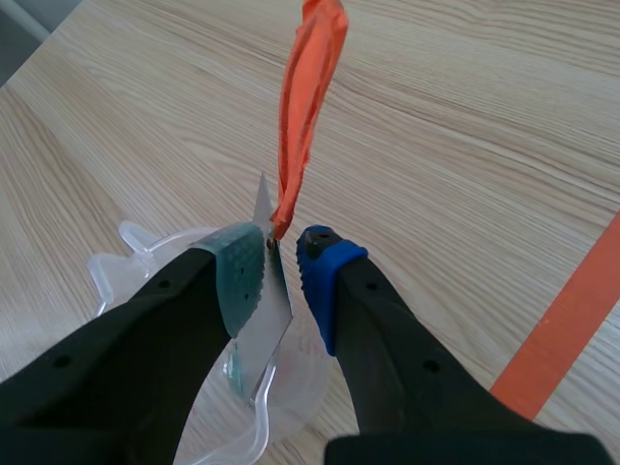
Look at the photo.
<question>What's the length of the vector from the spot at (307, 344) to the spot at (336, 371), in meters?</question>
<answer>0.023</answer>
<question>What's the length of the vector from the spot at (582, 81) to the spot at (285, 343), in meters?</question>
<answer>0.226</answer>
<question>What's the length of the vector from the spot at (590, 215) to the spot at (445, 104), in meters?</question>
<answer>0.107</answer>
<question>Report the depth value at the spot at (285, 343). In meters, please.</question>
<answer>0.229</answer>
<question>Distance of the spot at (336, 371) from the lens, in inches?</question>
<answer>8.3</answer>
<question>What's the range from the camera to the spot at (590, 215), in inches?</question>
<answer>7.6</answer>
